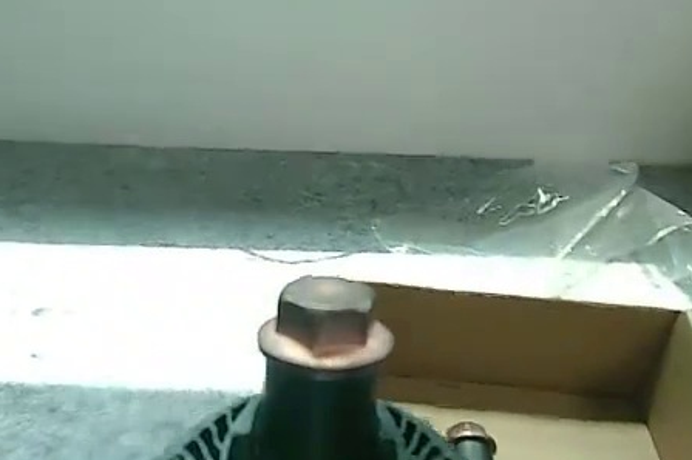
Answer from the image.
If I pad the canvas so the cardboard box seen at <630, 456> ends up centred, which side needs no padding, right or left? Left
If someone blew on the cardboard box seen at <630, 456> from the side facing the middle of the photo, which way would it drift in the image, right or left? Right
